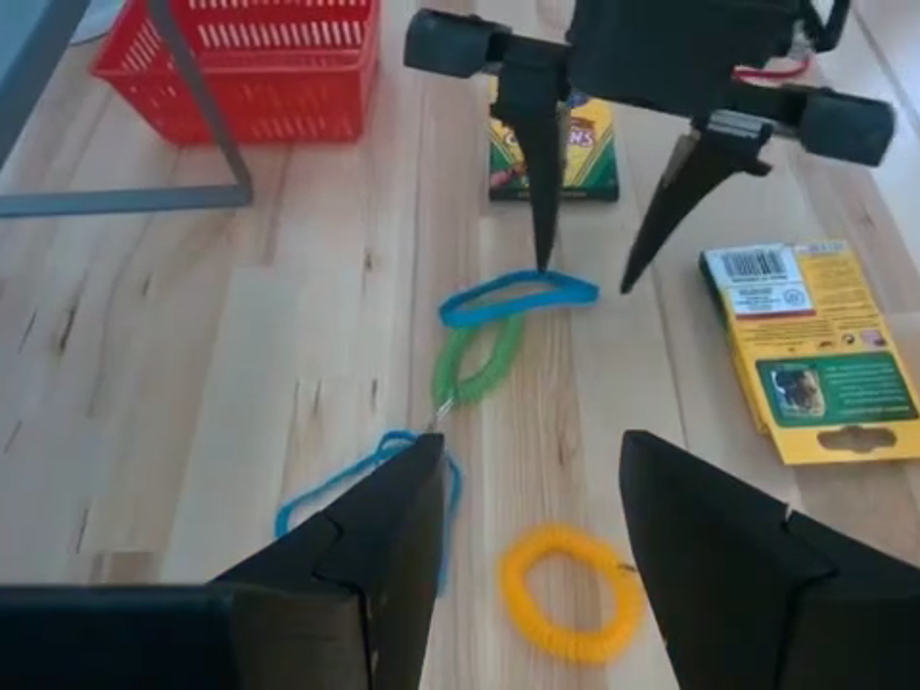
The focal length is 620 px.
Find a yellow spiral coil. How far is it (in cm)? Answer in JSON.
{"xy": [579, 644], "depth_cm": 22.7}
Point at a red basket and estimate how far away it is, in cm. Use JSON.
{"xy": [284, 50], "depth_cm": 42.4}
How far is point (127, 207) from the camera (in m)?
0.355
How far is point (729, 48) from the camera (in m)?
0.178
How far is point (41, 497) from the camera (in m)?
0.268
